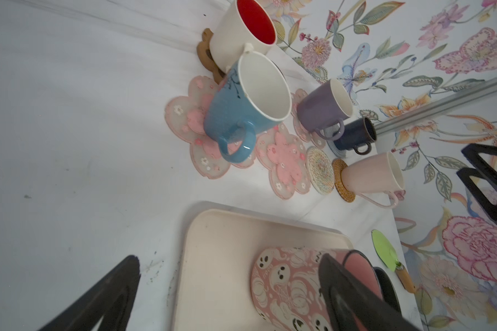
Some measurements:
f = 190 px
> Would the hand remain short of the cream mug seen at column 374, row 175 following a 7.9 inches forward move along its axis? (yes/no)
Yes
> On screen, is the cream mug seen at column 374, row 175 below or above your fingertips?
Above
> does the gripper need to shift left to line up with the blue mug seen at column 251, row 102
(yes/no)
No
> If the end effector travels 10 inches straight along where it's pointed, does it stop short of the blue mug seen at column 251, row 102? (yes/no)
No
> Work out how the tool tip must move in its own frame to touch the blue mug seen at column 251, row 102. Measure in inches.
0.9 right, then 2.1 up, then 4.9 forward
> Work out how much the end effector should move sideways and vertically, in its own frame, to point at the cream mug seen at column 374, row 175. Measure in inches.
12.5 right, then 4.6 down
